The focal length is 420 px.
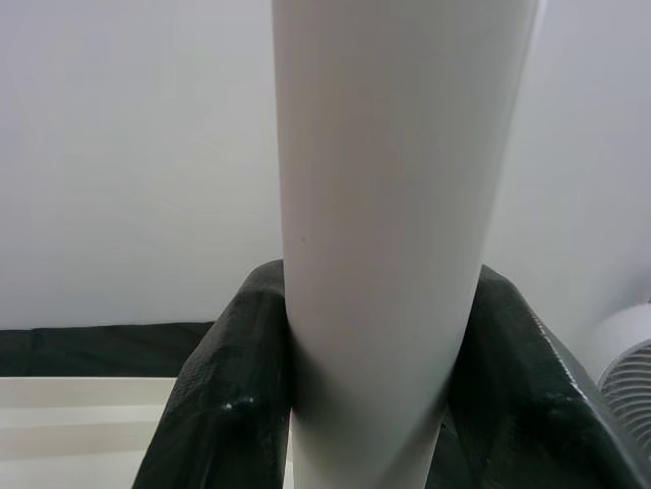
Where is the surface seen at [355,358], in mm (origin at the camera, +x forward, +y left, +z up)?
(62, -4, -17)

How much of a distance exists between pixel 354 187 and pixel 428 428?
0.152 feet

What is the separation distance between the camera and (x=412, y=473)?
7.7 cm

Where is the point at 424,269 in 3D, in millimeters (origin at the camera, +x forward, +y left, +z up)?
(57, -13, -4)

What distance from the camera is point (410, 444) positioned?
7.2 centimetres

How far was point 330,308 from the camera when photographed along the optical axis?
0.198 feet

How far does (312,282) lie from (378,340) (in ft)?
0.042

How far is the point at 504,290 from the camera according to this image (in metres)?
0.069

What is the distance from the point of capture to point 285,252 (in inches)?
2.55

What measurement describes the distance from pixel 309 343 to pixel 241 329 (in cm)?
1.1

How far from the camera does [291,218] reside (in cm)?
6.0

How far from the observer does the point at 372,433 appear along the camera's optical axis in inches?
2.70

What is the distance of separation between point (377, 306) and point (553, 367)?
0.025 m

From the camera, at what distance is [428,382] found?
6.6cm

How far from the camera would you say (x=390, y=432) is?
6.9cm

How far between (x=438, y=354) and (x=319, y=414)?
2.3 centimetres

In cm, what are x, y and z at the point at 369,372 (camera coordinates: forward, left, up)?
(6.3, -0.6, -2.0)
